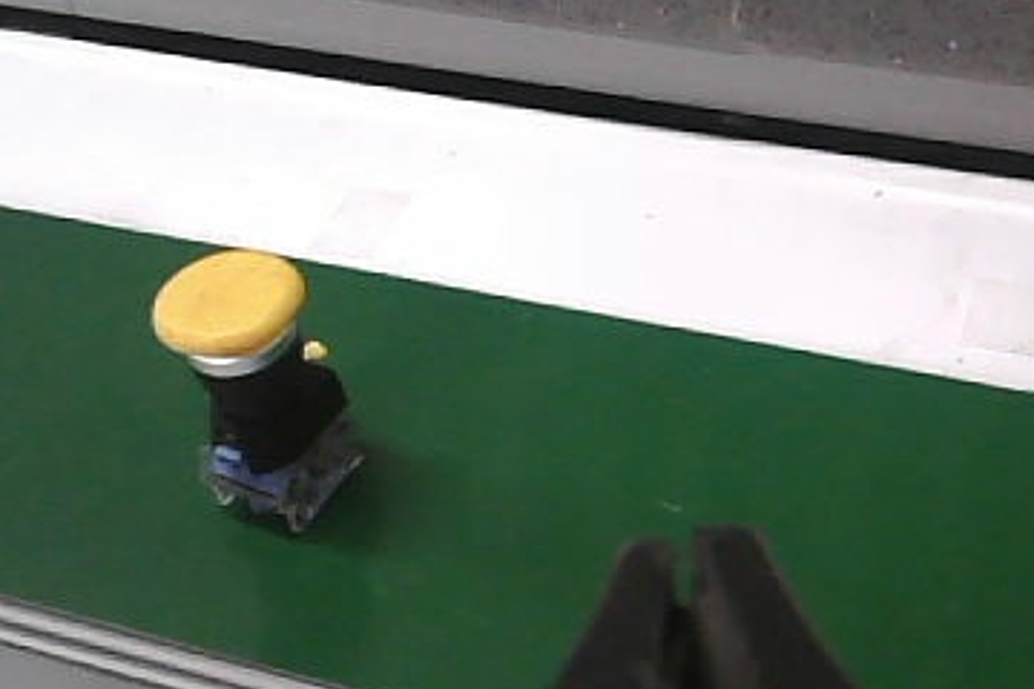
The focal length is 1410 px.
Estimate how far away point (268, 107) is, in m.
0.68
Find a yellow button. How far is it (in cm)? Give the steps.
Position in the image: (231, 305)
Edge pixels: (153, 304), (303, 304)
Apparent size = 303 − 153 = 150 px
Real size ≈ 3.7 cm
Depth = focal length × real size / apparent size = 1410 × 3.7 / 150 = 34.8 cm
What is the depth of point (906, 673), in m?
0.35
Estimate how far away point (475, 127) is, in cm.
66.3
